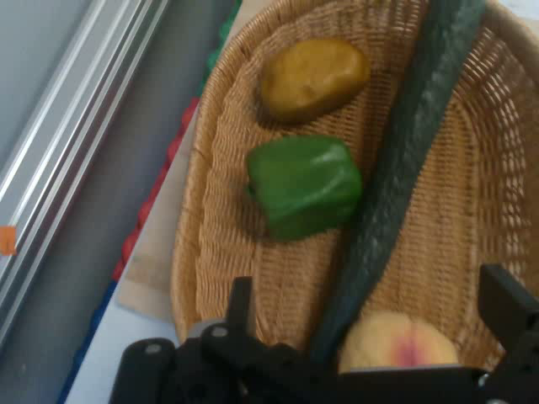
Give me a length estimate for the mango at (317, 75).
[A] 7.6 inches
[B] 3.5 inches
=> [B] 3.5 inches
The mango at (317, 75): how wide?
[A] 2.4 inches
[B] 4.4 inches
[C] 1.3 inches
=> [A] 2.4 inches
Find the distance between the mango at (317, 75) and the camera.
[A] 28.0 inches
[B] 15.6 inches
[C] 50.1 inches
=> [B] 15.6 inches
